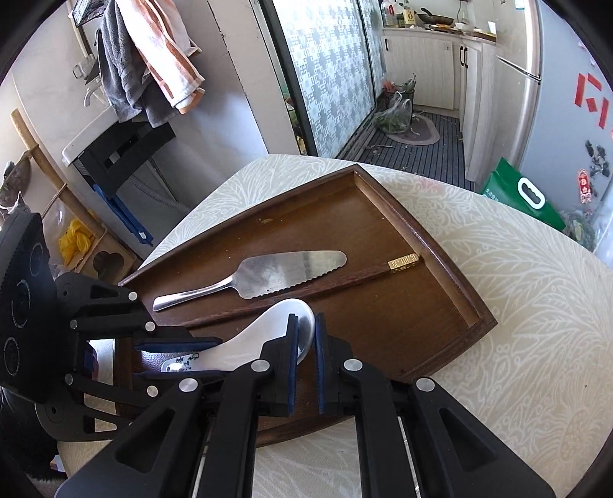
Q: Find the distance between the spot at pixel (477, 261) and the camera.
a. 54.4 cm
b. 28.5 cm
c. 14.9 cm
A: c.
Q: Find the distance between the server near (268, 276) and the camera.
a. 23.6 cm
b. 16.8 cm
c. 11.9 cm
d. 33.2 cm
A: b.
Q: Find the distance between the spot at pixel (167, 173) and the camera.
a. 20.5 cm
b. 53.8 cm
c. 33.2 cm
d. 87.3 cm
A: d.
Q: Find the distance between the spot at pixel (290, 168) and the camera.
a. 27.1 cm
b. 125.9 cm
c. 271.6 cm
d. 58.4 cm
A: a.
Q: Find the distance between the spot at pixel (485, 170) and the camera.
a. 148.4 cm
b. 77.6 cm
c. 40.6 cm
A: b.
Q: Find the distance between the spot at pixel (321, 216) and the camera.
a. 9.3 cm
b. 19.6 cm
A: b.
Q: depth check: the spot at pixel (166, 218) vs the spot at pixel (370, 110), which is farther
a. the spot at pixel (370, 110)
b. the spot at pixel (166, 218)
A: a.
Q: Can you estimate how far the spot at pixel (167, 173) is from the server near (268, 276)?
a. 143.3 cm
b. 204.7 cm
c. 292.5 cm
d. 100.3 cm
A: d.
